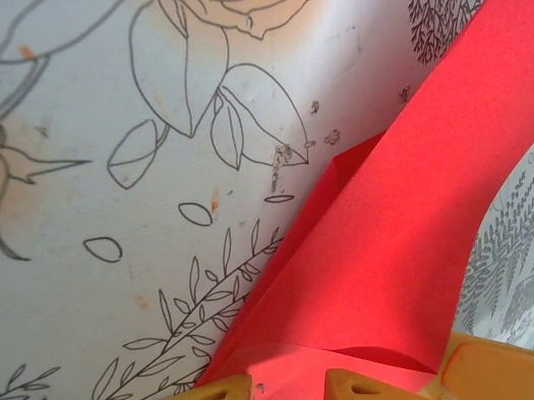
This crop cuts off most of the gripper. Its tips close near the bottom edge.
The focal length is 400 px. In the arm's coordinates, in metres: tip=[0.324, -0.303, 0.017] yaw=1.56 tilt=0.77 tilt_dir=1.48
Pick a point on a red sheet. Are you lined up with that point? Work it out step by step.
Red sheet: pixel (362, 279)
Where the gripper would land if it went straight down: (275, 379)
Error right in the picture ≈ 0.030 m
Error up in the picture ≈ 0.015 m
Picture right, in the arm's axes = (cos(yaw), sin(yaw)) = (cos(1.56), sin(1.56)) = (0.011, 1.000)
Picture up, in the arm's axes = (-sin(yaw), cos(yaw)) = (-1.000, 0.011)
Move = error right × picture right + error up × picture up = 0.030 × (0.011, 1.000) + 0.015 × (-1.000, 0.011) = (-0.015, 0.030) m
Goal = tip + move = (0.324, -0.303) + (-0.015, 0.030) = (0.309, -0.273) m
Distance to move = √((-0.015)² + 0.030²) = 0.034 m
Lined up (within 0.02 m)? 0.034 ≥ 0.02, so no
